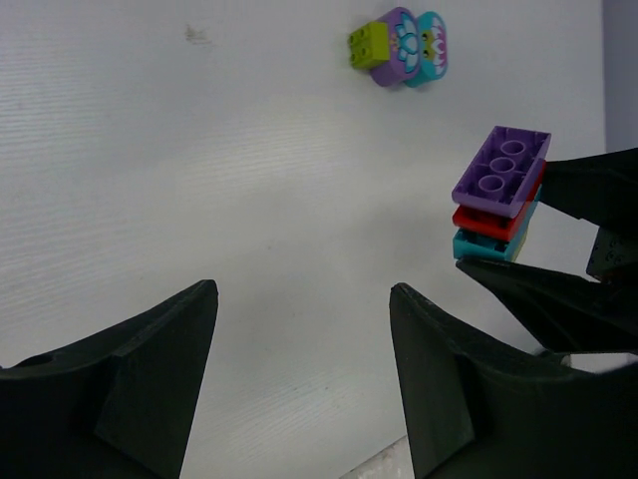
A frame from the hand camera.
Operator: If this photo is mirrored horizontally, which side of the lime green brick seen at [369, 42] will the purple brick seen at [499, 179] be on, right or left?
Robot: left
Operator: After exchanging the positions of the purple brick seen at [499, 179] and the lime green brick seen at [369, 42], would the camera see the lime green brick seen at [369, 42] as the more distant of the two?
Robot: no
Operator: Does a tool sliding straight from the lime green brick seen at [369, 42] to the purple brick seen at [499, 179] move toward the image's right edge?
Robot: yes
